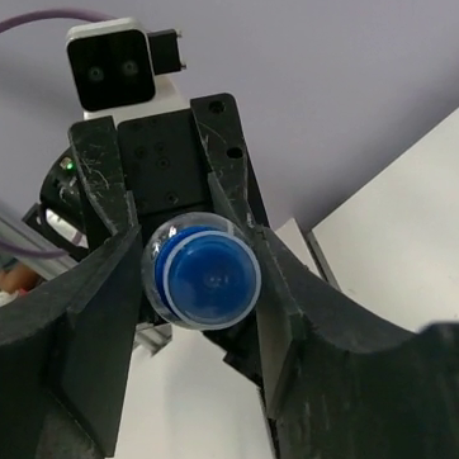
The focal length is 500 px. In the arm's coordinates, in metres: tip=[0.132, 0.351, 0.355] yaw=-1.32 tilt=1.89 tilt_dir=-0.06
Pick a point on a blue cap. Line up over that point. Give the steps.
Blue cap: pixel (207, 270)
Going straight down, the gripper lands: below the image
Gap right in the image ≈ 0.010 m
Gap up in the image ≈ -0.031 m (measured in the arm's xy plane; from this camera angle, the point appears above the landing spot)
Image right, in the arm's axes = (cos(yaw), sin(yaw)) = (cos(-1.32), sin(-1.32)) = (0.248, -0.969)
Image up, in the arm's axes = (-sin(yaw), cos(yaw)) = (0.969, 0.248)
Move = gap right × image right + gap up × image up = 0.010 × (0.248, -0.969) + (-0.031) × (0.969, 0.248) = (-0.028, -0.017) m
New position = tip + move = (0.132, 0.351) + (-0.028, -0.017) = (0.104, 0.334) m
Length of the move = √((-0.028)² + (-0.017)²) = 0.033 m
Already lined up (within 0.02 m)? 0.033 ≥ 0.02, so no
